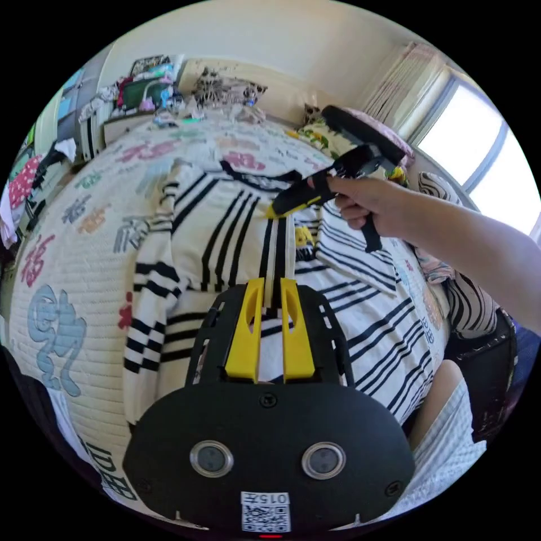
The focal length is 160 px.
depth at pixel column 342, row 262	12 in
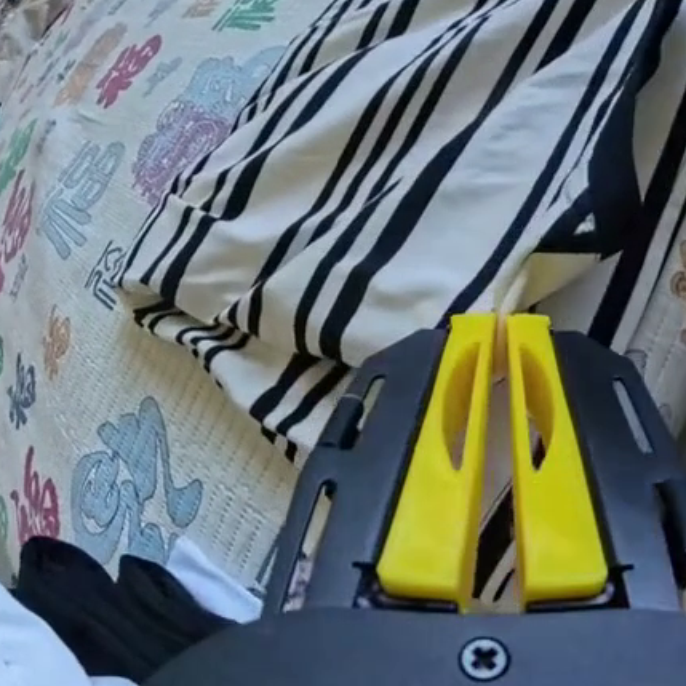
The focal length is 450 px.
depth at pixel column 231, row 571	13 in
